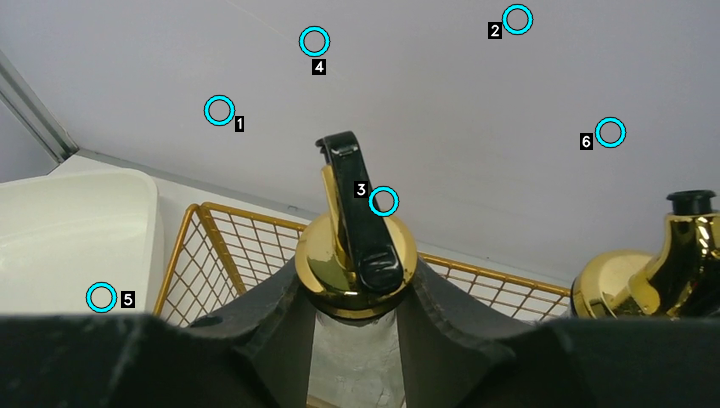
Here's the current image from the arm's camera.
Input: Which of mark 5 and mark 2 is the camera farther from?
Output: mark 5
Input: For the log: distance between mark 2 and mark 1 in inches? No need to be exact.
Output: 13
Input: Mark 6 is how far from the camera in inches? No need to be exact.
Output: 12
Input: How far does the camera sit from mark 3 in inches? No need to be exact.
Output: 18
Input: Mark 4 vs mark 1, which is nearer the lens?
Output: mark 4
